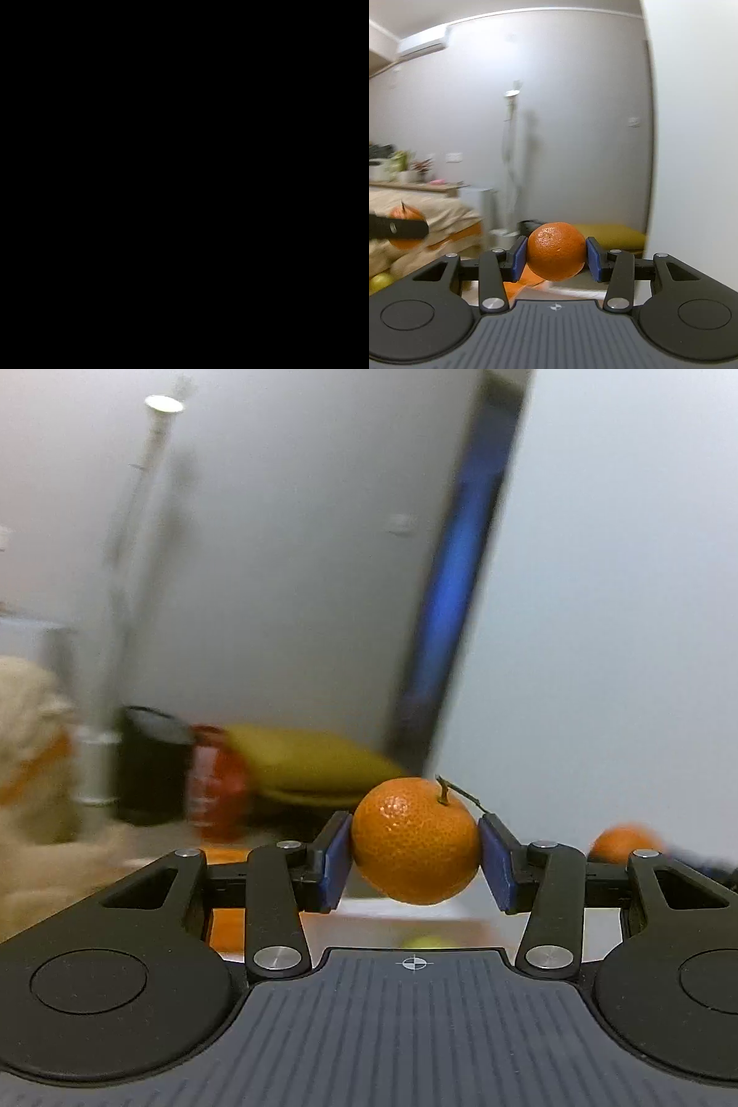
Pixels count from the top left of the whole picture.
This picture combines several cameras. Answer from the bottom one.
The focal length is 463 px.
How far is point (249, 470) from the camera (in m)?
1.590
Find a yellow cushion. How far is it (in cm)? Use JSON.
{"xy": [313, 762], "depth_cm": 154.9}
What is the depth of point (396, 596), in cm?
202.3
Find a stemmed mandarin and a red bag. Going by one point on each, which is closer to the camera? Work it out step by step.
Stemmed mandarin: pixel (415, 840), depth ≈ 12.6 cm
Red bag: pixel (218, 780), depth ≈ 148.8 cm
Comparison: 12.6 < 148.8
Closer: stemmed mandarin
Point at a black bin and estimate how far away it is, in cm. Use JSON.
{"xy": [152, 762], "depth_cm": 141.3}
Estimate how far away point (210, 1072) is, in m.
0.037
